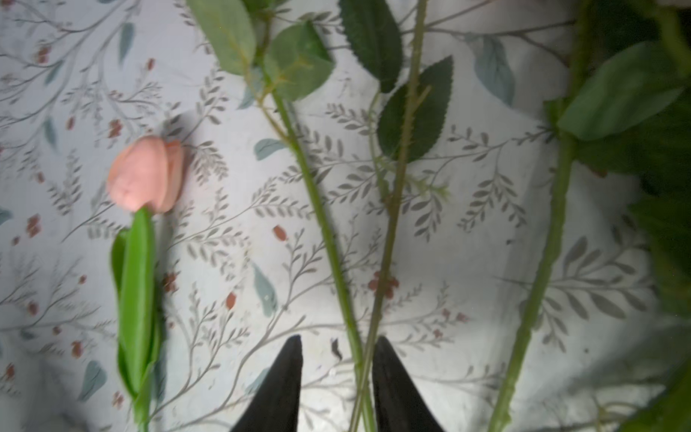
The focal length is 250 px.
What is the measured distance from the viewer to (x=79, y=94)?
186 mm

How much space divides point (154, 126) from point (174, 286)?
0.340 ft

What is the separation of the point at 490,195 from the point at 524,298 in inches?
1.80

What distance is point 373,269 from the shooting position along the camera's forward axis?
13.4 centimetres

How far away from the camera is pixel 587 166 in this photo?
11.3 cm

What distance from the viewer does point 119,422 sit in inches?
6.74

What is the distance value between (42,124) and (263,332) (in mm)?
244

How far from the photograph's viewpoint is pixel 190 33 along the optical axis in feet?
0.537

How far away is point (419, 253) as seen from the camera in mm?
129

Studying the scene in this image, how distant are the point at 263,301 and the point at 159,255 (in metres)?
0.081

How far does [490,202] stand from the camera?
0.122 m

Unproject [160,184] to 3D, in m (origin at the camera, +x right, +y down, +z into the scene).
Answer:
(-0.106, -0.017, 0.140)

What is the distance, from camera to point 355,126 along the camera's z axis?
13.7 centimetres

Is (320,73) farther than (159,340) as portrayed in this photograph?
No

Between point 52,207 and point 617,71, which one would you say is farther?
point 52,207

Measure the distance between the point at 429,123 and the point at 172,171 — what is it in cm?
14.6

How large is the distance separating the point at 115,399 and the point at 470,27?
30.6 cm

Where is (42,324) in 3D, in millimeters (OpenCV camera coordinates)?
(-235, 79, 191)

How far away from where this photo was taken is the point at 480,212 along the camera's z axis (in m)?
0.123

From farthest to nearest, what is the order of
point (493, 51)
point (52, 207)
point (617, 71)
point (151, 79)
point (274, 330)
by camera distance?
1. point (52, 207)
2. point (151, 79)
3. point (274, 330)
4. point (493, 51)
5. point (617, 71)

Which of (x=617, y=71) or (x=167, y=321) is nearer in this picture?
(x=617, y=71)

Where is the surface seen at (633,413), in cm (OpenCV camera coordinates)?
(11.7, 7.5, 11.0)

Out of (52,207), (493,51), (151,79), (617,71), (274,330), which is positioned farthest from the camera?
(52,207)
